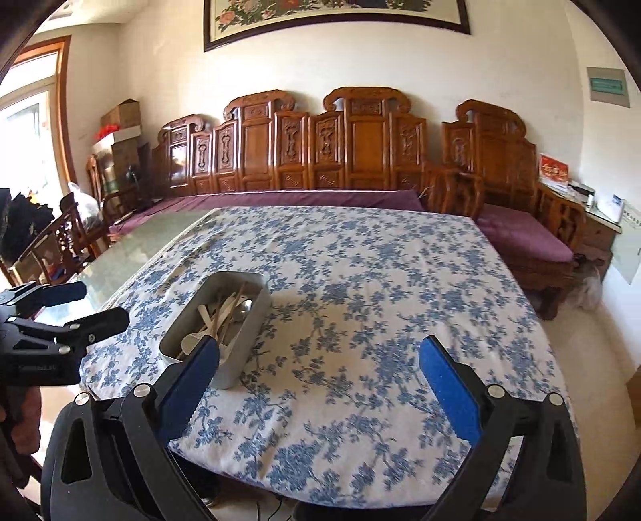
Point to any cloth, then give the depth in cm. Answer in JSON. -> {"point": [381, 321], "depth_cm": 40}
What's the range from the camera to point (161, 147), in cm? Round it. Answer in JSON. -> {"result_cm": 158}
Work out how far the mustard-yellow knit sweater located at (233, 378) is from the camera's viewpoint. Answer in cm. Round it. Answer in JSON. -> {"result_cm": null}
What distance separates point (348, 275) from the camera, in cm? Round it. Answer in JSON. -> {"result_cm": 51}
